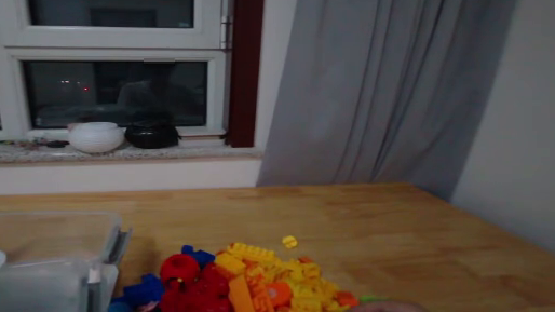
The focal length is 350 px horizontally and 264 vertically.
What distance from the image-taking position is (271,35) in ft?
2.644

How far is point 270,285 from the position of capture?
537 millimetres

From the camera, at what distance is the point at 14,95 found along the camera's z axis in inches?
30.02

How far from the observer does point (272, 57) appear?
0.834 metres

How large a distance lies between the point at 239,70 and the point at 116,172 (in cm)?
46.0

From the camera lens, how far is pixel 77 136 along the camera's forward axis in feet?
2.565

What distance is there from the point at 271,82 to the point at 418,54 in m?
0.344

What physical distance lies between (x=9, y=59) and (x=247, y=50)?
60.2 cm

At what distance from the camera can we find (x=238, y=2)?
2.482 ft

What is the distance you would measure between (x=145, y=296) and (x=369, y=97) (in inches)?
29.04

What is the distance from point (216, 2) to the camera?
2.729 feet

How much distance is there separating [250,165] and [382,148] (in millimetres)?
350

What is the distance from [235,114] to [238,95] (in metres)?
0.065

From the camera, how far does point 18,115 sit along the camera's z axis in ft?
2.588

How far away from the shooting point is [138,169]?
2.746ft

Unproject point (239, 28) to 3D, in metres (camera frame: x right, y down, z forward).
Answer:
(-0.086, -0.408, 0.790)

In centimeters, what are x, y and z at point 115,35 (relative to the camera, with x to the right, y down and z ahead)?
(-40.8, -41.1, 78.0)

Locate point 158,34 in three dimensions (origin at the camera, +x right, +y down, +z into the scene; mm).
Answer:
(-298, -417, 806)
